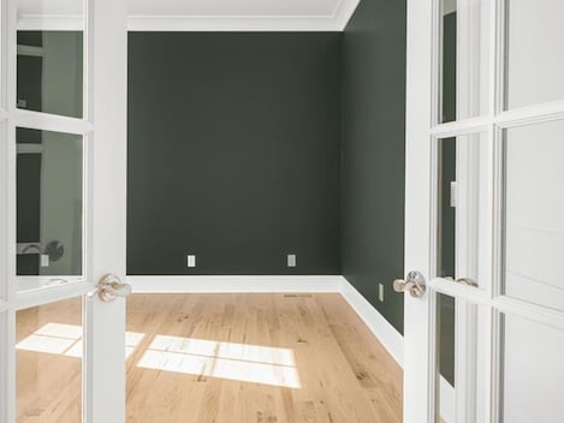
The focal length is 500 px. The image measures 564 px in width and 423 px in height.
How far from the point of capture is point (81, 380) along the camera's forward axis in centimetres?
115

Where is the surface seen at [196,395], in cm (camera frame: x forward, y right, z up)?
(273, -47, -101)

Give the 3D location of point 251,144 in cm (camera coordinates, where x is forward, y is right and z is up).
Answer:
(552, -34, 74)

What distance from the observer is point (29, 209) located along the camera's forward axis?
1034 millimetres

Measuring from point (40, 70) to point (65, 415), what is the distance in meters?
0.77

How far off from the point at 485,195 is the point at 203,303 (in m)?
4.24

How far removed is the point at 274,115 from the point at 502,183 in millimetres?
4657

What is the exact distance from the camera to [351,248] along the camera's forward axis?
16.6 ft

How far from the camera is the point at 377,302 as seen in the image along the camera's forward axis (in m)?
4.03

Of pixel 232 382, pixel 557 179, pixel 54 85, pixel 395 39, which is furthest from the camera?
pixel 395 39

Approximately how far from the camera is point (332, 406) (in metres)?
2.66

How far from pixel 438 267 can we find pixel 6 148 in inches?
38.8

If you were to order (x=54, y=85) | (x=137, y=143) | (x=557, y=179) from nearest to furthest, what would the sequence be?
(x=557, y=179) < (x=54, y=85) < (x=137, y=143)

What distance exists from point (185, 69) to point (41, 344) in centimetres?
479

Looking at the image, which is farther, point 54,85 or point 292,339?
point 292,339

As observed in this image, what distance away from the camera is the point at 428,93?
4.01ft

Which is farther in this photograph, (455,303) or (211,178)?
(211,178)

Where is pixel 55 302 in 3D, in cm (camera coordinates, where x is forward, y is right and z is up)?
(107, -50, -20)

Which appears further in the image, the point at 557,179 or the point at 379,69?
the point at 379,69

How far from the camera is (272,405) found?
264cm

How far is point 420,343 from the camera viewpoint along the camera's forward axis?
4.17ft

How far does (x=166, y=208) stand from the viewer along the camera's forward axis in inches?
215

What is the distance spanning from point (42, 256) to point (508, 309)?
96 cm
